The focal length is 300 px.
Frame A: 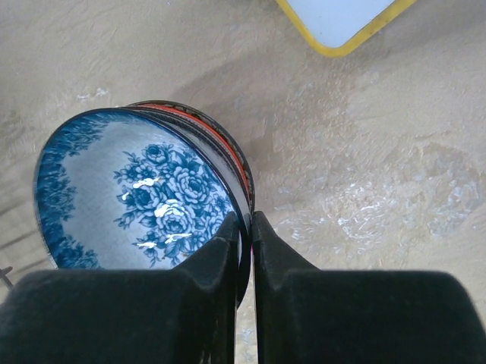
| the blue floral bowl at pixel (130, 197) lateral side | left |
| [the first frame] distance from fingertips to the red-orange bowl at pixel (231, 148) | 4 centimeters |
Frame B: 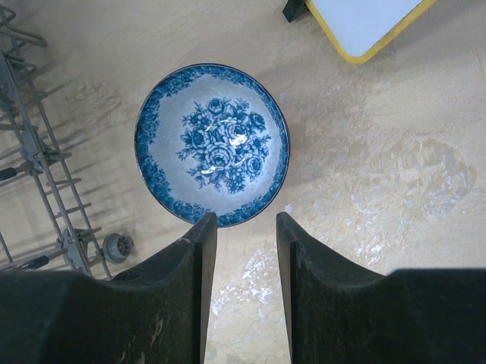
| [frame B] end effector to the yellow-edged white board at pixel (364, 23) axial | 16 centimeters |
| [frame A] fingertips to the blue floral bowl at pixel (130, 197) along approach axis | 2 centimeters |
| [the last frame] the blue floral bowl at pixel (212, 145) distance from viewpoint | 26 centimeters |
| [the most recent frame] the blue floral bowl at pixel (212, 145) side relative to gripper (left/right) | left |
